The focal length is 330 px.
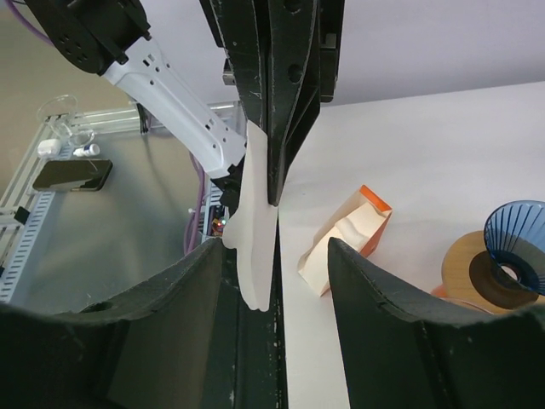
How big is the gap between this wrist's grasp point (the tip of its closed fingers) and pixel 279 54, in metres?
0.09

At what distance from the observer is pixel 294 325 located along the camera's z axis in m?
0.50

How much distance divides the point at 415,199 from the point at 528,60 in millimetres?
431

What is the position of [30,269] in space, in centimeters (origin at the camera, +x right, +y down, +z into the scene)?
(-45.5, 11.7, 60.9)

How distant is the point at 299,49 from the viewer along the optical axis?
162mm

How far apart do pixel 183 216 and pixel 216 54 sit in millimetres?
350

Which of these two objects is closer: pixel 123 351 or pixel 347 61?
pixel 123 351

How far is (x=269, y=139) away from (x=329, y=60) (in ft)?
0.20

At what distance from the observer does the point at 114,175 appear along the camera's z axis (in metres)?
0.71

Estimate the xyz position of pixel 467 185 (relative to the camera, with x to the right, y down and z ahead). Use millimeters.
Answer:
(339, -38, 586)

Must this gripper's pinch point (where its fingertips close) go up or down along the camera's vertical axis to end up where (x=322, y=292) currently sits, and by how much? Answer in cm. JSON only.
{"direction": "down", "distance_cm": 11.2}

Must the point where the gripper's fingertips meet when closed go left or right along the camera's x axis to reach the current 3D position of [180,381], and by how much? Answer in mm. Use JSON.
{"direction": "left", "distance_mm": 23}

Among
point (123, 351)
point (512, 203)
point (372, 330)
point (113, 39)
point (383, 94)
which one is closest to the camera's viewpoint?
point (123, 351)

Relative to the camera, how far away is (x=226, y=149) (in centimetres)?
46.6

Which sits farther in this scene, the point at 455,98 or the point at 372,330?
the point at 455,98

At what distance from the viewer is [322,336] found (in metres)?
0.48

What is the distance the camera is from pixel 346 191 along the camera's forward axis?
614 millimetres

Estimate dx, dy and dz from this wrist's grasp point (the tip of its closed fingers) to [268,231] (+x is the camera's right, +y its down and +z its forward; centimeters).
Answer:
(-0.4, -0.1, 6.4)

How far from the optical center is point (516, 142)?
0.62 m

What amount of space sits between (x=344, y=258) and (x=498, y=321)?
0.241 feet

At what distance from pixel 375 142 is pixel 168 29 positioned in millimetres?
470

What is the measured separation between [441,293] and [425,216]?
14.7 centimetres

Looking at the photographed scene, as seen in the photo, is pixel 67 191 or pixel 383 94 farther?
pixel 383 94

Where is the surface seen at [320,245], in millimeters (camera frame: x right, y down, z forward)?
(62, 55, 471)

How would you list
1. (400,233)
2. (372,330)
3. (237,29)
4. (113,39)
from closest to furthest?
1. (372,330)
2. (237,29)
3. (113,39)
4. (400,233)

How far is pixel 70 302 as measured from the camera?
22.07 inches

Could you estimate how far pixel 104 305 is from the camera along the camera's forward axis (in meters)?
0.08
